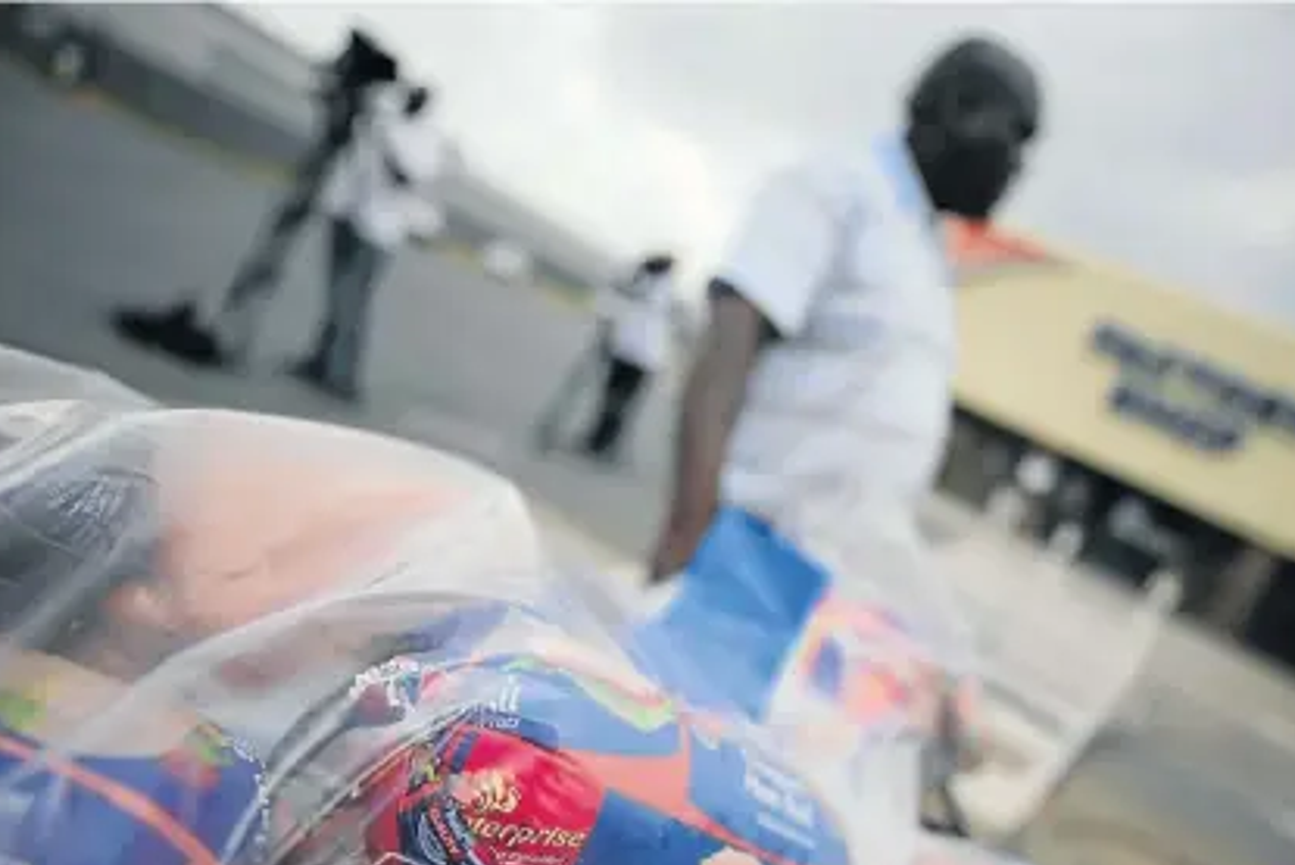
(1) Estimate, in the real 3D scene, the distance from the point at column 840, row 379 to the person in background at column 844, row 313.
Solution: ~8.8 cm
(2) What's the camera depth reading for the person in background at column 844, row 313?
Solution: ~150.2 cm
(3) camera to the point at column 463, row 697 distance pls
Solution: ~84.3 cm
(4) Which is the far one, the point at column 182, row 744 or the point at column 301, row 566?
Solution: The point at column 301, row 566
(5) What's the distance to the point at column 840, row 379 from the camera position?
Solution: ~150.5 cm
